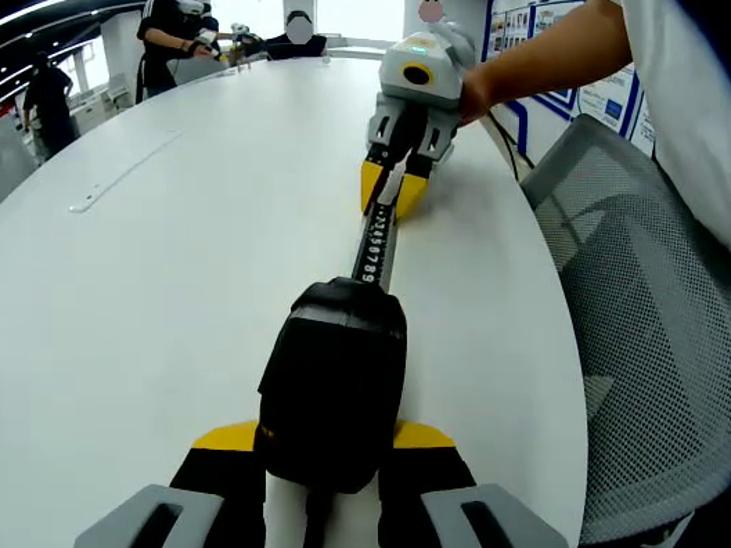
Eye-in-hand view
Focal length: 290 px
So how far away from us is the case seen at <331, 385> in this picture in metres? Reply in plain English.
About 0.074 m.
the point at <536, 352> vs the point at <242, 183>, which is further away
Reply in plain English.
The more distant is the point at <242, 183>.
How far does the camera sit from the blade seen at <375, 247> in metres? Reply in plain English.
Maybe 0.229 m.
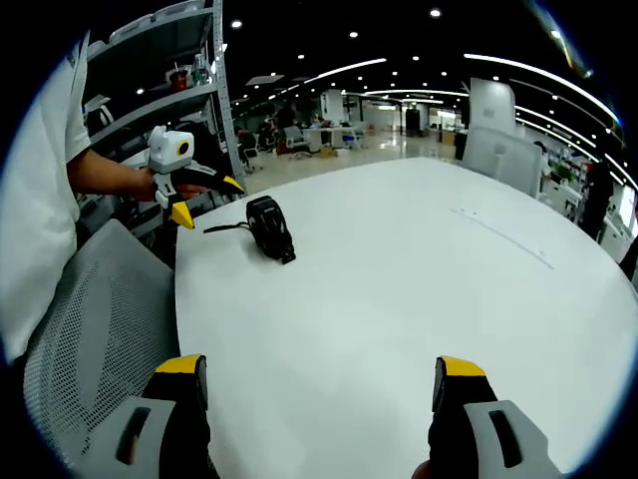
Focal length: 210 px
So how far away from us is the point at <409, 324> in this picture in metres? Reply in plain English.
About 0.199 m.
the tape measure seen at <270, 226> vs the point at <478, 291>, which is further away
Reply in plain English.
The more distant is the tape measure seen at <270, 226>.
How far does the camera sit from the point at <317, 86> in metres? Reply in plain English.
Maybe 4.526 m.
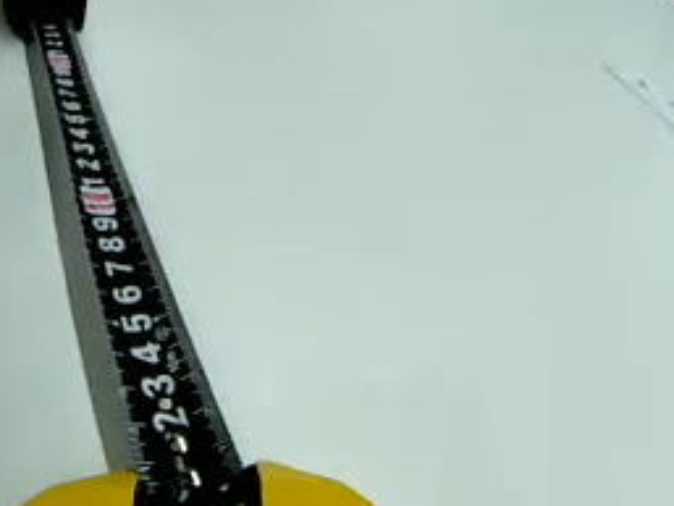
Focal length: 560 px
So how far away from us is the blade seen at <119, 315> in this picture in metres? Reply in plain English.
About 0.145 m.
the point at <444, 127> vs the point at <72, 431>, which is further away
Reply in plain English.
The more distant is the point at <444, 127>.
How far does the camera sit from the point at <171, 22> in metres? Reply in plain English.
Maybe 0.289 m.
